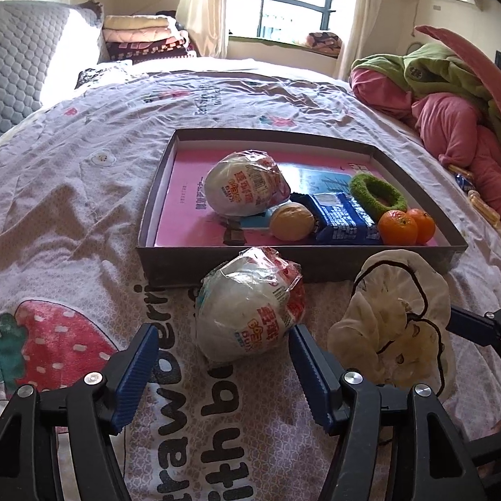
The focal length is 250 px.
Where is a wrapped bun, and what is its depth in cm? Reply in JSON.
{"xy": [249, 183], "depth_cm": 18.5}
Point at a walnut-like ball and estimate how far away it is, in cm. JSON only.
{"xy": [291, 222], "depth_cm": 17.8}
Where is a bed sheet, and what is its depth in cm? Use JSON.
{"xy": [47, 228], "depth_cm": 20.3}
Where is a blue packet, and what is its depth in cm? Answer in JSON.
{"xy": [344, 218], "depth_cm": 18.1}
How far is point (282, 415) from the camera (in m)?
0.118
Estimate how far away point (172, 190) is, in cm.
24.1
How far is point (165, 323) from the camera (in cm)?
14.7
